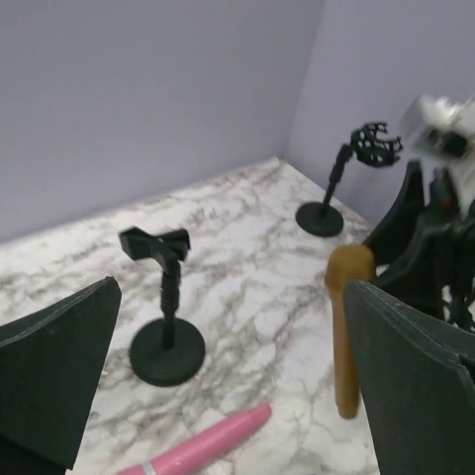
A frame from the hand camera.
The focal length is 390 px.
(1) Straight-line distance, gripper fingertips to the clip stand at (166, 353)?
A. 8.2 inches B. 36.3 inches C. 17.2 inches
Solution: C
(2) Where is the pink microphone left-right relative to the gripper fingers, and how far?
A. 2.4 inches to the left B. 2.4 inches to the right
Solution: A
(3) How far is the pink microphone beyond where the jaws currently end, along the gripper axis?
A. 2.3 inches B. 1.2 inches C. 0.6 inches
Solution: C
